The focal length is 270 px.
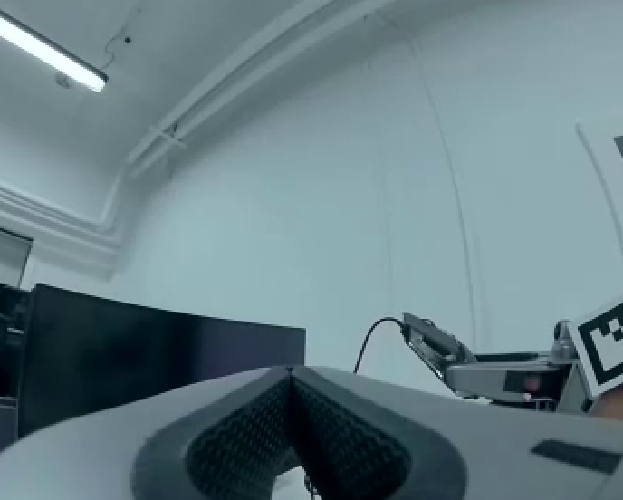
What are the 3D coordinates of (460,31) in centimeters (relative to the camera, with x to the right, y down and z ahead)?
(81.9, -114.7, 112.0)

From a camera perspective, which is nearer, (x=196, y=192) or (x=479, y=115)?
(x=479, y=115)

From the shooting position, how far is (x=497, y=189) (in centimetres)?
87.5

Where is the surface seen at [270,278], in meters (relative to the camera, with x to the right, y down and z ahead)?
(-0.214, 0.150, 1.424)

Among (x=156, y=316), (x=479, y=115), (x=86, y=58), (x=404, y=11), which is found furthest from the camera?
(x=86, y=58)

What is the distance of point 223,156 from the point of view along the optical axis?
7.103 feet

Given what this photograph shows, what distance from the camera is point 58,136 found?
7.278 ft

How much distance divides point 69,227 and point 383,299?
3.304m

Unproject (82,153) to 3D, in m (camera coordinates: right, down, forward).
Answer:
(-2.643, -1.107, 2.447)

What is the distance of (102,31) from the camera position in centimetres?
162.5

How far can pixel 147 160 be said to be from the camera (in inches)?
102.93

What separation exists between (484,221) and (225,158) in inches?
76.29

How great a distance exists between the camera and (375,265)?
3.585 feet

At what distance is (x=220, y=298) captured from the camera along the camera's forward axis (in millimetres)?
1634

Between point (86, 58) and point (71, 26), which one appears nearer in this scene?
point (71, 26)

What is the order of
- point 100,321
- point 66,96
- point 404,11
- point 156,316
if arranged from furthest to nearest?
point 66,96 → point 404,11 → point 156,316 → point 100,321

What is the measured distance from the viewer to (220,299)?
5.338 feet

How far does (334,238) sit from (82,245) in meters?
3.134

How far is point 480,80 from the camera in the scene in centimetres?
100.2

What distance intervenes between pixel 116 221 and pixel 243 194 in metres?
2.177

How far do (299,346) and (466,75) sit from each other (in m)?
1.355

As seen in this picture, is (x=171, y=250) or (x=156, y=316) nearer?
(x=156, y=316)

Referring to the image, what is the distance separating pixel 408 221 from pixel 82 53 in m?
3.208
